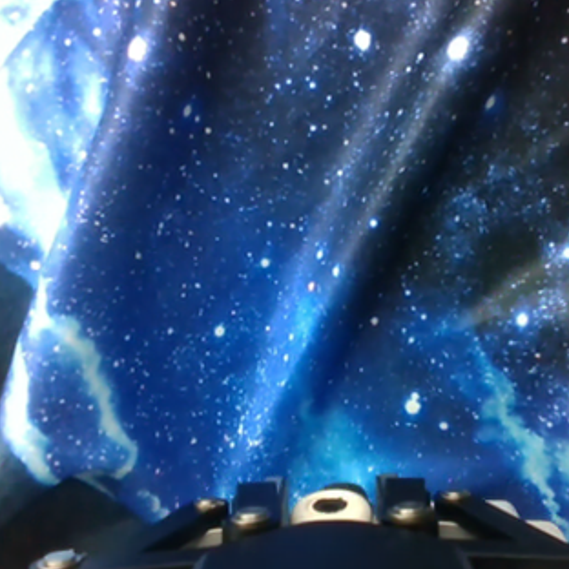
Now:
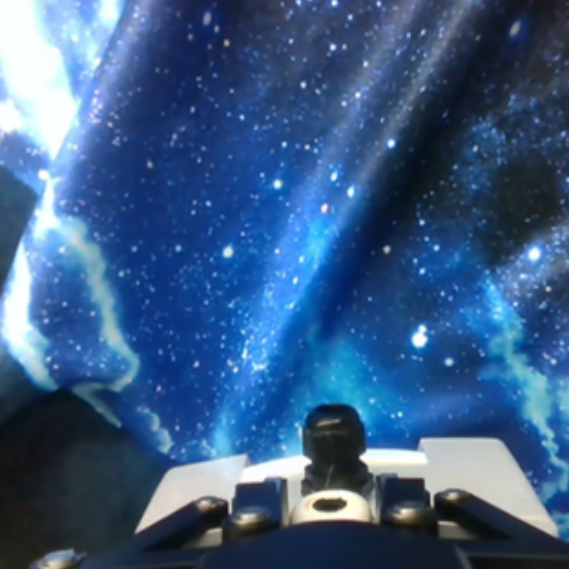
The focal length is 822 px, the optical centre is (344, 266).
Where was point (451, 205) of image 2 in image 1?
[435, 274]
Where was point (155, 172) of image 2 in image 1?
[144, 262]
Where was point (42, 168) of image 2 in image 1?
[34, 260]
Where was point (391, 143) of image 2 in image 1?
[373, 222]
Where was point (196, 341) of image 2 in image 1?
[192, 419]
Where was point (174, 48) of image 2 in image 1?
[156, 144]
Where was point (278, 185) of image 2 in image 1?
[265, 263]
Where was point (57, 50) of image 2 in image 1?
[42, 144]
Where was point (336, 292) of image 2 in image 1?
[328, 366]
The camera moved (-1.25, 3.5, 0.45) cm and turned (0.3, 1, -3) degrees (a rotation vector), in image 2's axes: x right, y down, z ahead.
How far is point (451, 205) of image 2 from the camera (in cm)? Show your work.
Match in image 1: (435, 274)
Lens distortion: small
Without the rotation = (435, 274) rotated by (-0.3, -1, 3) degrees = (420, 283)
Parallax in y = 283 - 205 = 78 px
Pixels from centre = 283 - 266 = 17 px
Depth = (focal length * move down - pixels from centre * move ahead) / parallax = (822 * 3.5 - 17 * 0.45) / 78 = (2877 - 7.65) / 78 = 2869.35 / 78 = 36.8 cm
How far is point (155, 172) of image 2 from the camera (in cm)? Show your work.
Match in image 1: (144, 262)
Lens distortion: small
Without the rotation = (144, 262) rotated by (-0.3, -1, 3) degrees = (129, 255)
Parallax in y = 255 - 172 = 83 px
Pixels from centre = 255 - 266 = -11 px
Depth = (focal length * move down - pixels from centre * move ahead) / parallax = (822 * 3.5 - (-11) * 0.45) / 83 = (2877 - (-4.95)) / 83 = 2881.95 / 83 = 34.7 cm
